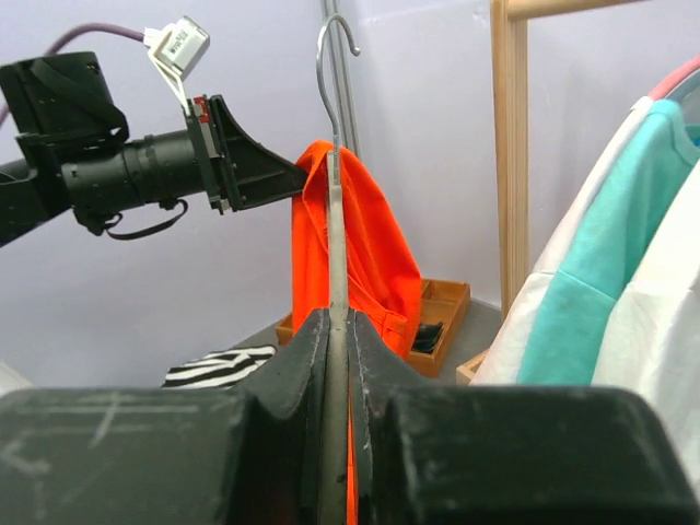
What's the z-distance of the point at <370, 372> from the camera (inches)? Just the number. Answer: 3
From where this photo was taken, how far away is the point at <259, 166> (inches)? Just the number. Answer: 15
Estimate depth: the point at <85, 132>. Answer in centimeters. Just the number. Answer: 33
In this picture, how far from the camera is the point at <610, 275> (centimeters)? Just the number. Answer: 29
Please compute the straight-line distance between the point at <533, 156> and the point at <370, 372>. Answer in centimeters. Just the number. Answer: 77
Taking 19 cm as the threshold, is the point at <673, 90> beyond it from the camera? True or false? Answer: true
